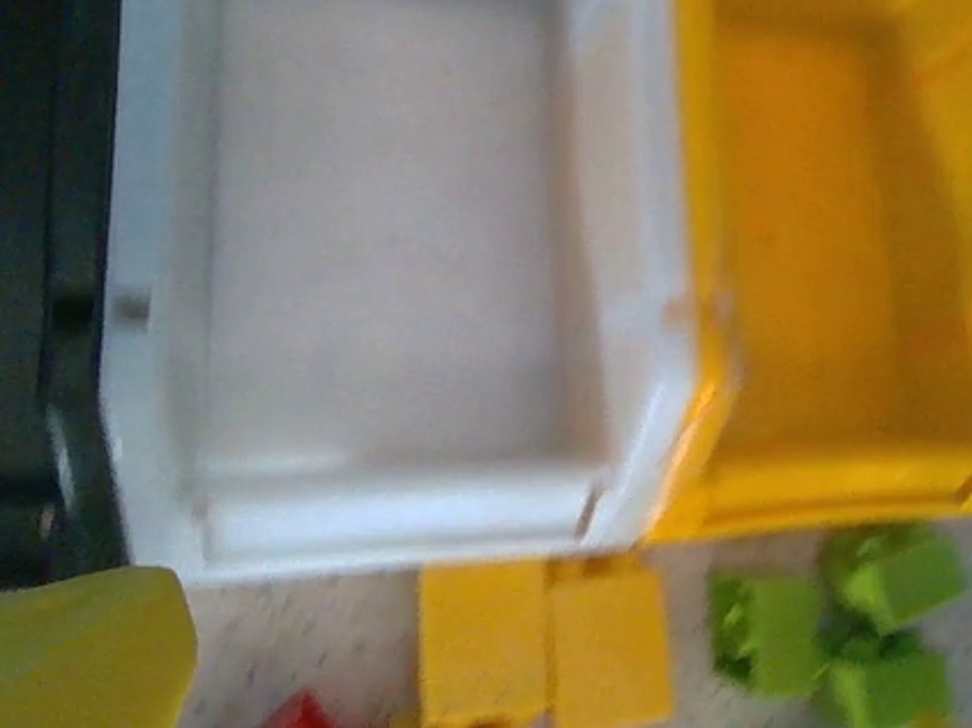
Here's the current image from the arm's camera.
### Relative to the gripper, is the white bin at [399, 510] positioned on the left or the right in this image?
left

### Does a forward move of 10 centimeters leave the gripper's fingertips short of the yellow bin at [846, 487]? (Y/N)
Y.

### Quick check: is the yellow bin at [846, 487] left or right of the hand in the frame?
right

